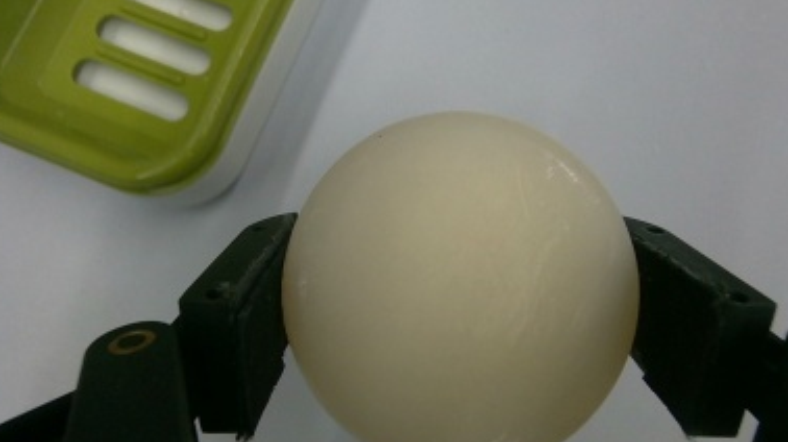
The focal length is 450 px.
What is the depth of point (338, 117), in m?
0.164
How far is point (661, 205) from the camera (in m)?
0.162
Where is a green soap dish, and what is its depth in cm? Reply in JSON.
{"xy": [124, 53], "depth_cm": 15.4}
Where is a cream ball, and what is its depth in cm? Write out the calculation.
Position in the image: (461, 280)
Endpoints: (284, 288), (636, 288)
Size in pixels = 636 − 284 = 352 px
Actual size ≈ 6.3 cm
Distance = focal length × actual size ÷ size in pixels = 450 × 6.3 ÷ 352 = 8.1 cm
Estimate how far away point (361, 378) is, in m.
0.076
